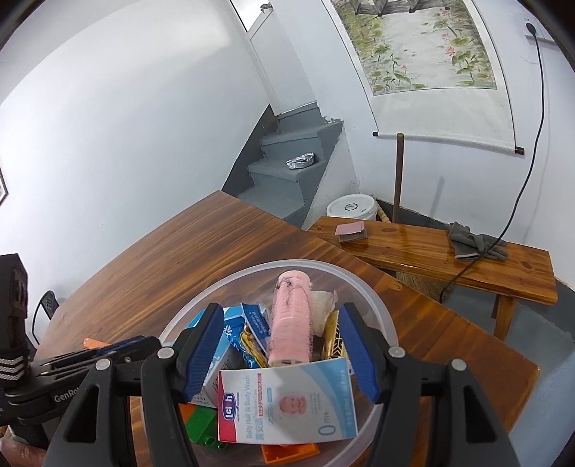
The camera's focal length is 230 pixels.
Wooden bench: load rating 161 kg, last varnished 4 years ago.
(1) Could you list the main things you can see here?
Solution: Gripper, tub of packets, table, bench, stairs, window blind, bucket
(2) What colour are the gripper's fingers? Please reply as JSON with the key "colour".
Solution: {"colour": "black"}
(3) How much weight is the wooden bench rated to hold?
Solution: The wooden bench is rated to hold 161 kg.
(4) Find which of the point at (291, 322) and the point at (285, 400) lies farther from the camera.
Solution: the point at (291, 322)
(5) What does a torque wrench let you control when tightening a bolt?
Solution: How much turning force is applied
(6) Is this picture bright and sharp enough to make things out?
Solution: Yes, it is brightly lit and mostly sharp.
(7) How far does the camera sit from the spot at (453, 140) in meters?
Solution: 0.712 m
